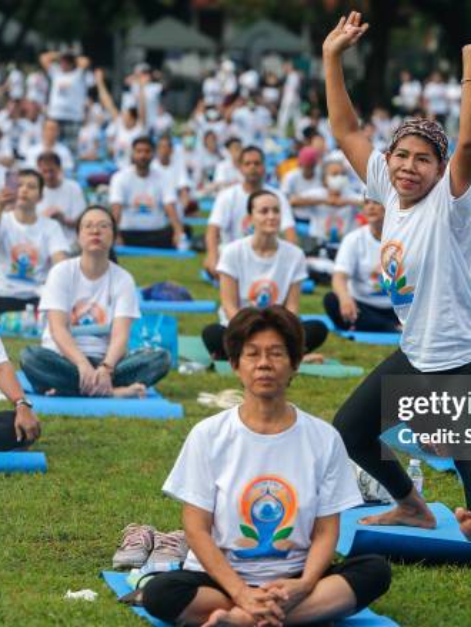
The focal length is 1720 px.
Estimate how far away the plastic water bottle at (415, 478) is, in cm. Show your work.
Edges: (414, 458), (420, 494)
Actual span: about 17.3 cm
Span in the image = sqrt((420 - 414)^2 + (494 - 458)^2) = 36 px
Depth = focal length * actual span / span in the image = 1720 * 17.3 / 36 = 826.6 cm
